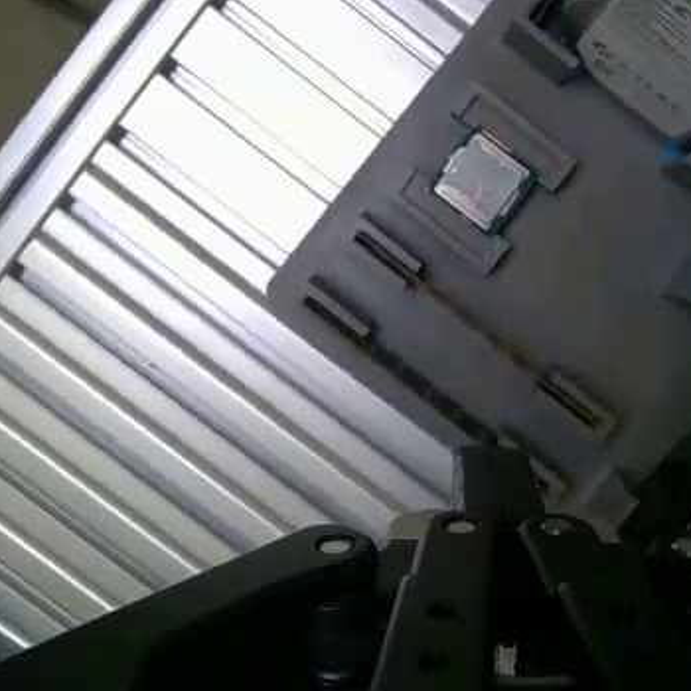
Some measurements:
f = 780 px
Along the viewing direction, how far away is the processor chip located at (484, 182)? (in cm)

about 34 centimeters

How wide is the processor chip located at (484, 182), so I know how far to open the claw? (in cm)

about 4 centimeters

